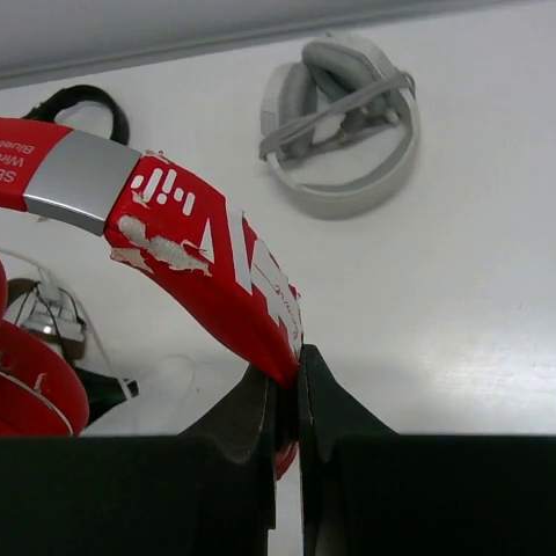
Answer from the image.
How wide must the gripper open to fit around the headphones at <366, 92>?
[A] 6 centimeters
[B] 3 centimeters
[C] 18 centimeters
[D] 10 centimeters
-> C
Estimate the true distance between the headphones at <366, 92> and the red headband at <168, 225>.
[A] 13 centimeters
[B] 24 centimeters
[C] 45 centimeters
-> C
